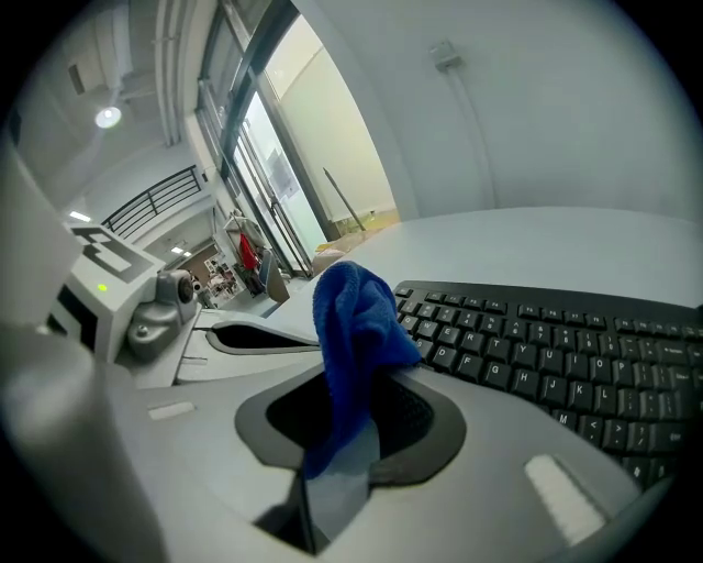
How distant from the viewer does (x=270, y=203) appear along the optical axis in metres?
1.90

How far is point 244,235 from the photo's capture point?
233.9cm

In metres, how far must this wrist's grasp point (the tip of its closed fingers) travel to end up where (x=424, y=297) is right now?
0.10

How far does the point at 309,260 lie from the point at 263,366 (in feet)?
7.21

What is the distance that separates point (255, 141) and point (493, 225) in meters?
2.35

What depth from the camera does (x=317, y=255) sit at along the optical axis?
79.1 centimetres

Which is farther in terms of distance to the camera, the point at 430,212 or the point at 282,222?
the point at 282,222

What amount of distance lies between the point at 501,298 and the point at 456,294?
42 millimetres

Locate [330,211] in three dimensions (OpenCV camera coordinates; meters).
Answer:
(-0.215, -0.592, 1.424)

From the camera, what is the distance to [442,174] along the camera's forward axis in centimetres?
47.9

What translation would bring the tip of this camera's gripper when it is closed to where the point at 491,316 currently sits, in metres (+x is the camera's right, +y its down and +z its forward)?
(0.117, -0.022, 0.002)

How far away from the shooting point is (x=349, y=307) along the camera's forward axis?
0.275 feet

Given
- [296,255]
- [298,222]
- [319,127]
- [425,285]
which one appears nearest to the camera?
[425,285]

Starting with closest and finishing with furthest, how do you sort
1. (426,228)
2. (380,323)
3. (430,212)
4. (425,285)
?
(380,323) → (425,285) → (426,228) → (430,212)

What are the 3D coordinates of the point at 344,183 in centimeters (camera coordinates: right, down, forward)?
(-7.2, -70.2, 113.5)

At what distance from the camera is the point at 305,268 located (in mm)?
2374

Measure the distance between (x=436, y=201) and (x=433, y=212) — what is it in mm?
45

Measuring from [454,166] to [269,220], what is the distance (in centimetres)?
249.7

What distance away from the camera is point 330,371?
7.6 centimetres

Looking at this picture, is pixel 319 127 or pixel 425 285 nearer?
pixel 425 285

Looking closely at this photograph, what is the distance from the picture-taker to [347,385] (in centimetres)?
7.8

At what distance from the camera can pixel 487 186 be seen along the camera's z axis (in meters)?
0.41

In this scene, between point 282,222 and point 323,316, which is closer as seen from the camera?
point 323,316

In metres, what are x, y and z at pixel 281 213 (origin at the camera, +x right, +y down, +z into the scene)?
(-0.892, -0.788, 1.883)

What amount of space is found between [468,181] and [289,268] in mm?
2847

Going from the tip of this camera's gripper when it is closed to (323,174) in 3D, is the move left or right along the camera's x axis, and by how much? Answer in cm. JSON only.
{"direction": "left", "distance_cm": 24.0}

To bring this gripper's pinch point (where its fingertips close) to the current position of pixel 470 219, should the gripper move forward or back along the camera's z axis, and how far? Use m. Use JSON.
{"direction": "forward", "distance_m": 0.253}
